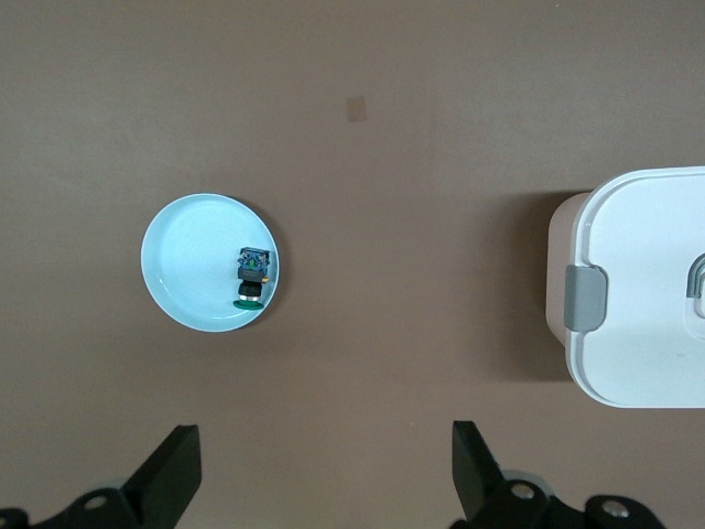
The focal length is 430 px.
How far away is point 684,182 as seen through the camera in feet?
1.261

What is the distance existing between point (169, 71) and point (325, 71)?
200mm

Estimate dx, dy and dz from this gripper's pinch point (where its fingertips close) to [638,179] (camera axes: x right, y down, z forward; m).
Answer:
(0.268, -0.145, 0.222)

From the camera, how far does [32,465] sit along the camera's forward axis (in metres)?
0.649

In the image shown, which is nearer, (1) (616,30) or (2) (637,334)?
(2) (637,334)

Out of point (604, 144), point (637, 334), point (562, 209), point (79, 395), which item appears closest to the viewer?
point (637, 334)

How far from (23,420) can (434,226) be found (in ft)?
2.197

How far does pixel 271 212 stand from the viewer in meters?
0.562

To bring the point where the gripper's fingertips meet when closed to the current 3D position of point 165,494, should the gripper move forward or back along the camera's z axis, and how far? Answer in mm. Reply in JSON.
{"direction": "back", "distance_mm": 41}

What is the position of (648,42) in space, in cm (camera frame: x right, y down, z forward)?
(34.8, -27.0, 50.4)

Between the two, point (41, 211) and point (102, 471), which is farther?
point (102, 471)

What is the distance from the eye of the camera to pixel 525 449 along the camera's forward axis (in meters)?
0.602

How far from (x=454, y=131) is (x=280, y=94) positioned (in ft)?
0.733

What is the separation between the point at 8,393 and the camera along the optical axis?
0.630 meters

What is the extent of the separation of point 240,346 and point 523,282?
395 mm

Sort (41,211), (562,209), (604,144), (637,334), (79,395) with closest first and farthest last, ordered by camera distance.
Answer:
(637,334) → (562,209) → (604,144) → (41,211) → (79,395)

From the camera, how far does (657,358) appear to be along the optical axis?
0.414m

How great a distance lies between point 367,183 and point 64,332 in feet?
1.580

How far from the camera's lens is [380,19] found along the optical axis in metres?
0.514

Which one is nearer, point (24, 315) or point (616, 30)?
point (616, 30)

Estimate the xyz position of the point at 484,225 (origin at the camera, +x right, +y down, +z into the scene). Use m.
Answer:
(0.165, -0.057, 0.551)

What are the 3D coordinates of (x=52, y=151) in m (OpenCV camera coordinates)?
(-0.405, -0.157, 0.564)

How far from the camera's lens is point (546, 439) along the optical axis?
597mm

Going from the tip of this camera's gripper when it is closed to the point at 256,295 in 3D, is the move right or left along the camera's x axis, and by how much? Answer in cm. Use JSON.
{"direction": "left", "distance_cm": 11.9}

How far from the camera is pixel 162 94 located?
54.3 cm

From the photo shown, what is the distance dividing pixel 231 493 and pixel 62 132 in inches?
22.11

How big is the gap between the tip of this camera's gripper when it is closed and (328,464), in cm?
51.1
